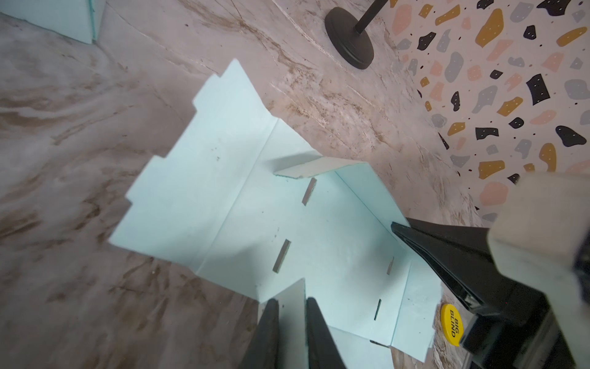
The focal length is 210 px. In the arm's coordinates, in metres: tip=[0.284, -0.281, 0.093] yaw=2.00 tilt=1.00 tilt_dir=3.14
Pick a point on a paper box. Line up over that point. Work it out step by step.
Paper box: at (243, 191)
Where the gripper would land: (289, 314)
Gap right in the image ≈ -0.017 m
Gap up in the image ≈ 0.063 m
Image right, in the arm's axes = (cos(yaw), sin(yaw)) = (cos(2.00), sin(2.00)) = (-0.416, 0.909)
Image up, in the arm's axes = (-sin(yaw), cos(yaw)) = (-0.909, -0.416)
Move = gap right × image right + gap up × image up = -0.017 × (-0.416, 0.909) + 0.063 × (-0.909, -0.416) = (-0.050, -0.042) m
Goal = tip + move = (0.284, -0.281) + (-0.050, -0.042) = (0.234, -0.323) m
Length of the move = √((-0.050)² + (-0.042)²) = 0.065 m
Lined up already (within 0.02 m)? 0.065 ≥ 0.02, so no
